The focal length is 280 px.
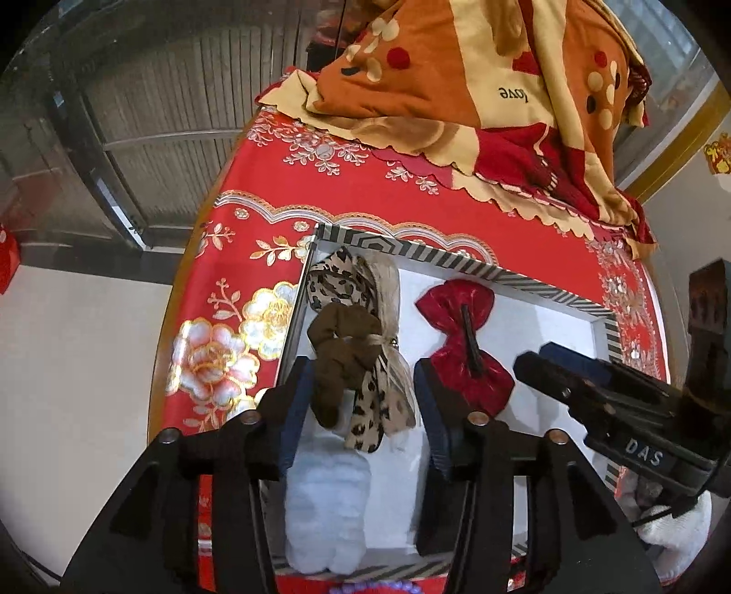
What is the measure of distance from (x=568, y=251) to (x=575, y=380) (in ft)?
0.894

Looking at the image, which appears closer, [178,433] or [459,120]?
[178,433]

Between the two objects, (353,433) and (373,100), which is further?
(373,100)

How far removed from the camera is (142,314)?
2.924 feet

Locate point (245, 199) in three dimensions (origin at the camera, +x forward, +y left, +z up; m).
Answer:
(0.212, 0.098, 0.083)

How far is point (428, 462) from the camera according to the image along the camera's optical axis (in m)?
0.171

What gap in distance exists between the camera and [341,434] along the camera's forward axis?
0.163 meters

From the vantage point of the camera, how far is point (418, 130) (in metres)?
0.278

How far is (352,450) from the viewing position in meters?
0.152

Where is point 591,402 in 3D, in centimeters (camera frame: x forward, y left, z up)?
(9.2, -10.7, -4.8)

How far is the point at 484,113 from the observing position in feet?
0.966

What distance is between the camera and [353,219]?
23.6 cm

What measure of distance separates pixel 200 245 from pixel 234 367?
0.307ft

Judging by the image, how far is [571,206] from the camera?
1.103 feet

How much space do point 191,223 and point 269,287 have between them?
3.114 ft

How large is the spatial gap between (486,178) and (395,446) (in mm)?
303

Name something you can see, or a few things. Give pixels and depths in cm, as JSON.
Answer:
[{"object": "tray", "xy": [457, 263], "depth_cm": 20.4}, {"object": "leopard scrunchie", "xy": [367, 420], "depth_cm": 16.2}]

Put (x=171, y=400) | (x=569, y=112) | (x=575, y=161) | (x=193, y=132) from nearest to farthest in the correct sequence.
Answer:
(x=171, y=400) → (x=569, y=112) → (x=575, y=161) → (x=193, y=132)
